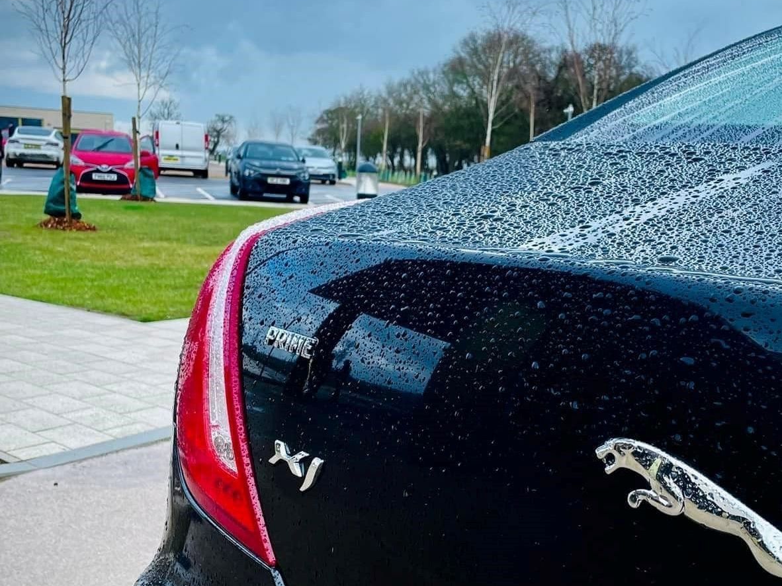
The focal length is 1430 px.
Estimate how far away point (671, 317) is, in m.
1.49
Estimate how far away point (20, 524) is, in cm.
192.8
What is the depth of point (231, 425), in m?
1.55
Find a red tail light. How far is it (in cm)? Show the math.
Location: (221, 400)
Opposite edges: (219, 525), (243, 232)
Span in the image = √((243 - 219)² + (525 - 232)²) = 294 px
Actual span ≈ 32.0 cm
Distance from the camera = focal length · actual span / span in the image = 1430 · 32.0 / 294 = 155.6 cm
